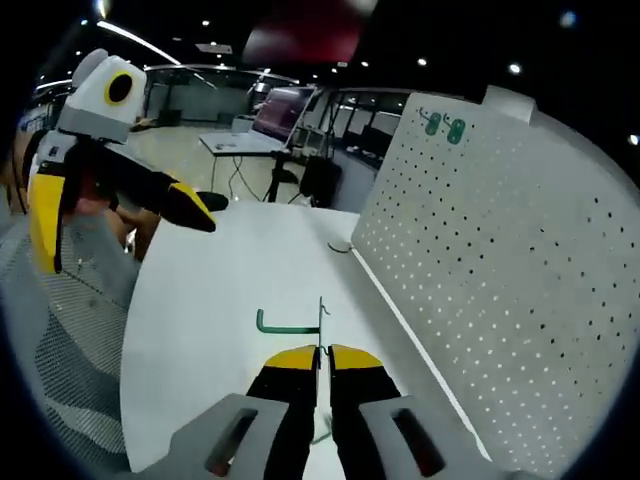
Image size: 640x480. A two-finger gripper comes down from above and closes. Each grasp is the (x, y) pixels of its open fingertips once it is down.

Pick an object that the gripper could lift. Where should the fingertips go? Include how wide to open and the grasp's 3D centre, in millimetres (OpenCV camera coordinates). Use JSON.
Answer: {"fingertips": [[247, 321], [312, 347]], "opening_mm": 89, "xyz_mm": [-55, 110, 245]}

